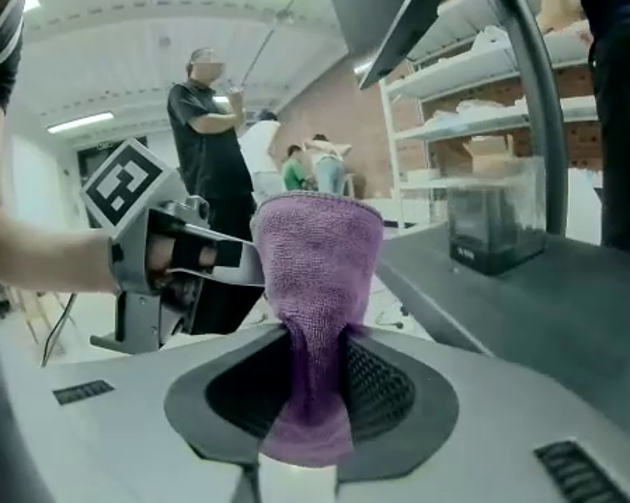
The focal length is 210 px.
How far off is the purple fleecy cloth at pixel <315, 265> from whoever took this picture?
Approximately 0.10 metres.

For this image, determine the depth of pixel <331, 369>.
Approximately 0.10 metres.

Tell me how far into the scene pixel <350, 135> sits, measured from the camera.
Approximately 2.80 metres.

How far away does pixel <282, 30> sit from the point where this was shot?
Approximately 1.90 metres.

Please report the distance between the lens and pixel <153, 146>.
Approximately 3.90 metres.

